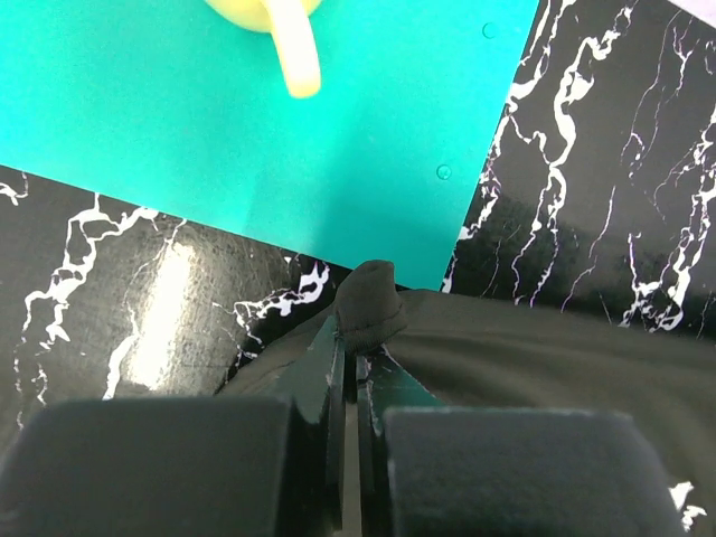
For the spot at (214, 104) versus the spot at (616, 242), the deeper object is the spot at (616, 242).
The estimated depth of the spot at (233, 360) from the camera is 278 millimeters.
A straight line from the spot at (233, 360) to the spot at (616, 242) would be 288 millimeters long.
